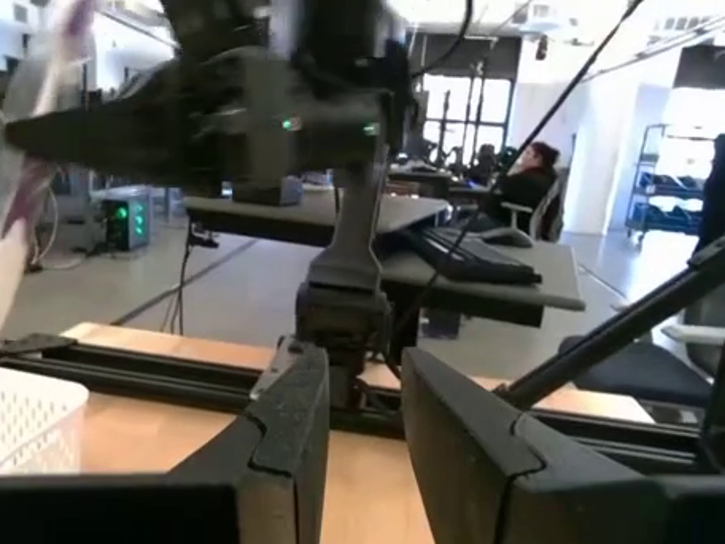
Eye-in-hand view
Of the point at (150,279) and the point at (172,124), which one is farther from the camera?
The point at (150,279).
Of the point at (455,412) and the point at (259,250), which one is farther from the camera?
The point at (259,250).
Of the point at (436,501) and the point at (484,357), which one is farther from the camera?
The point at (484,357).
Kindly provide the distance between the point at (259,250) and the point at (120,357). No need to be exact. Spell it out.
Four hundred fifty-two centimetres.
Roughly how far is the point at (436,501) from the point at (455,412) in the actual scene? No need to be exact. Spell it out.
Two centimetres.
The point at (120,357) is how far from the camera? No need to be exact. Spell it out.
Fifty-seven centimetres.
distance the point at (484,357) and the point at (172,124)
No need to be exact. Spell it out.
Two hundred eighty-two centimetres.
